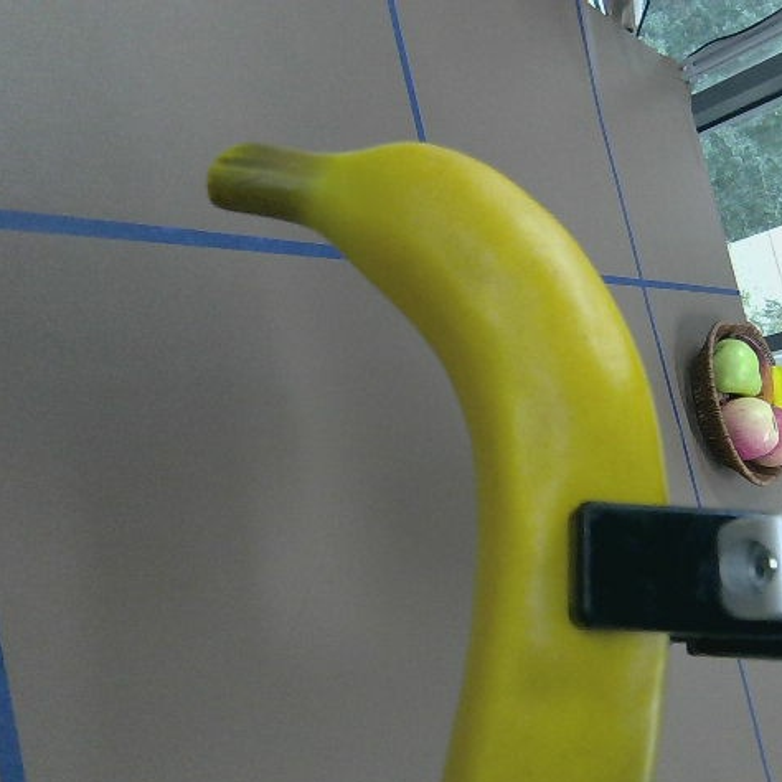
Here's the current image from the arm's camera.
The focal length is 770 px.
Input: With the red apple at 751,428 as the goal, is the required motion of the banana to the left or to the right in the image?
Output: Right
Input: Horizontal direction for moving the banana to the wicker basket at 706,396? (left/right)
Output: Right
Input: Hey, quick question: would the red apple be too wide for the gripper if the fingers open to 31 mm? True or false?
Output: True
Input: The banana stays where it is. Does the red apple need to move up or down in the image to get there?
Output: Up
